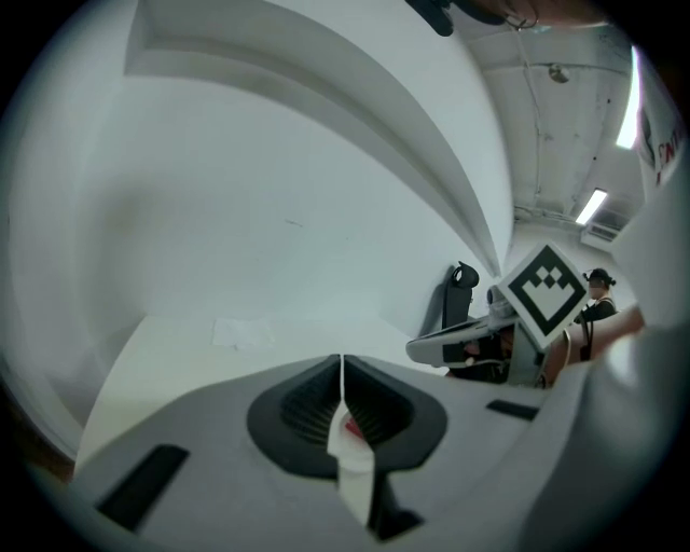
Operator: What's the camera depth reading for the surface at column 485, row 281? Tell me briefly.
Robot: That's 86.4 inches.
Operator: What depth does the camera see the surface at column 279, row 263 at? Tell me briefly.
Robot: Estimated at 15.7 inches.
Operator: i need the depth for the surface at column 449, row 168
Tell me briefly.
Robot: Close to 21.9 inches.
